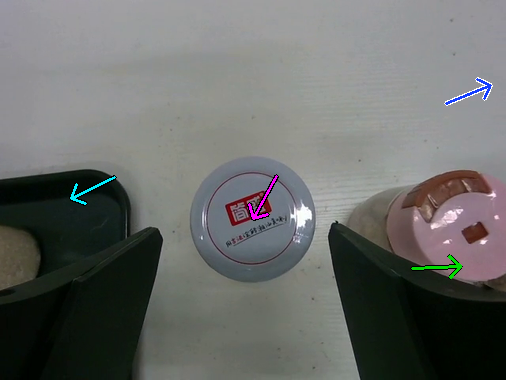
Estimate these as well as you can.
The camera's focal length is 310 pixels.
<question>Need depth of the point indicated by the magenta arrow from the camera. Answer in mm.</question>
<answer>About 149 millimetres.</answer>
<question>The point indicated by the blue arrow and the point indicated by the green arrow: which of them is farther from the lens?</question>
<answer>The point indicated by the blue arrow.</answer>
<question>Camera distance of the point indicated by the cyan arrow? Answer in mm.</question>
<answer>About 262 millimetres.</answer>
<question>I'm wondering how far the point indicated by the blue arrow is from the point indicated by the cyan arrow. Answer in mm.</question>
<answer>About 357 millimetres.</answer>
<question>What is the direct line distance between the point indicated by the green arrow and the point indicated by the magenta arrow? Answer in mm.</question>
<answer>About 89 millimetres.</answer>
